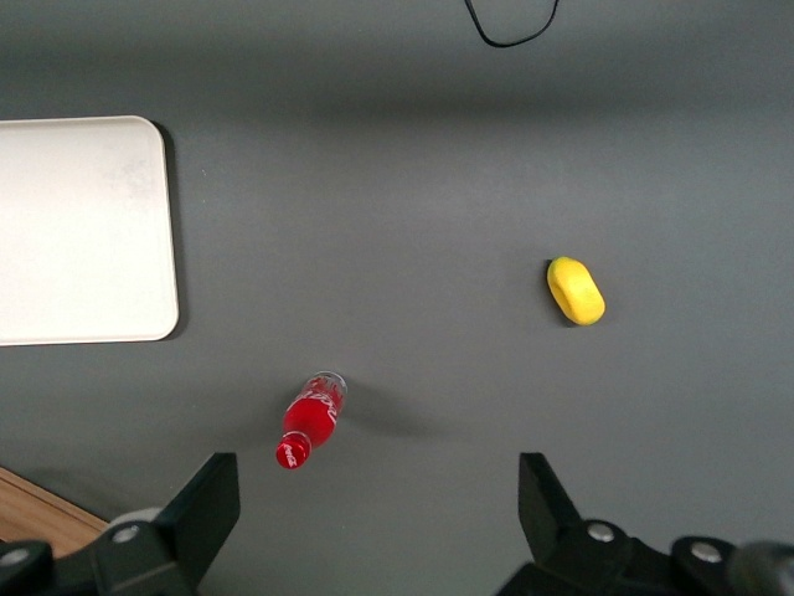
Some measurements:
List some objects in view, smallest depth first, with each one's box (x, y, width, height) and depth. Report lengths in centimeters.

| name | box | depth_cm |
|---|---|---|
| red soda bottle | [275, 371, 72, 98] | 46.3 |
| yellow toy | [547, 256, 58, 69] | 54.4 |
| brown wooden board | [0, 468, 107, 90] | 57.8 |
| white rectangular tray | [0, 117, 179, 228] | 58.4 |

